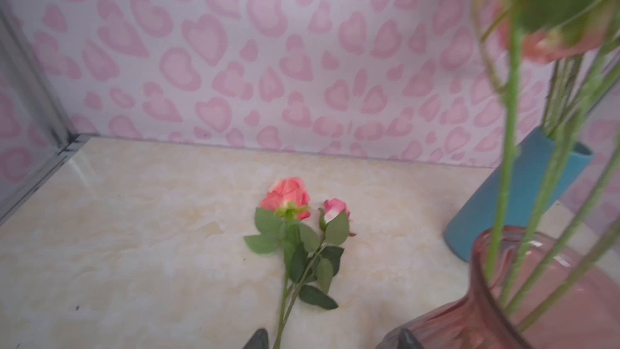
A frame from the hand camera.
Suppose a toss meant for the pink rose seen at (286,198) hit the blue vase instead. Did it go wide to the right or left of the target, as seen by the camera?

right

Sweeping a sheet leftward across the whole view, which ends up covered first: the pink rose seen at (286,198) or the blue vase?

the blue vase

